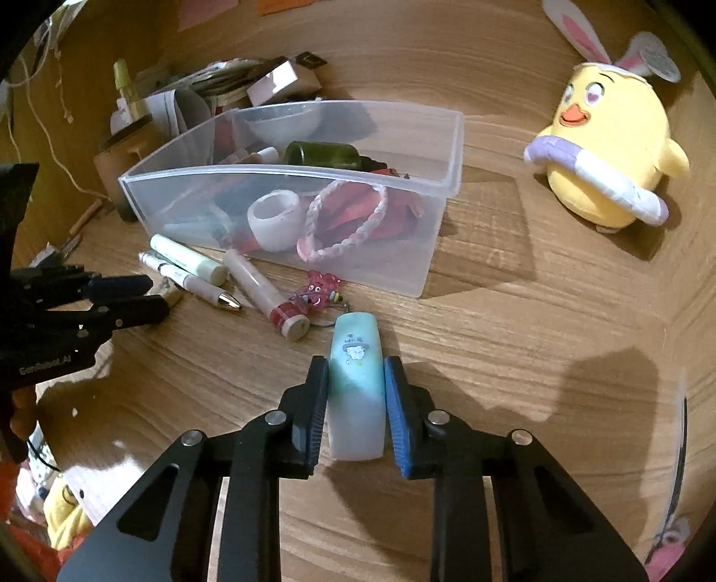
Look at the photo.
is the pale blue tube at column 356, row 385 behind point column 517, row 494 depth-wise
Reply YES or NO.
YES
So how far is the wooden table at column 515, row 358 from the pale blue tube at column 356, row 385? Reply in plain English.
The distance of the wooden table at column 515, row 358 from the pale blue tube at column 356, row 385 is about 3.4 inches.
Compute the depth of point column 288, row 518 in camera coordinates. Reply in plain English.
The camera is separated from point column 288, row 518 by 3.4 inches.
